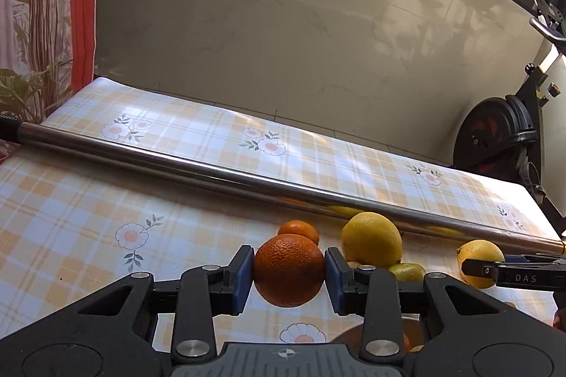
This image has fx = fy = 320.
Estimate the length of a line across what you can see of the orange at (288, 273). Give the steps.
Actual span ≈ 3.4 cm
Endpoints: (288, 234), (288, 307)
Span in pixels = 307 - 234 = 73 px
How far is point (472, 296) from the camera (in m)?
0.078
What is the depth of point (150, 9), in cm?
121.8
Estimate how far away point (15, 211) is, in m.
0.237
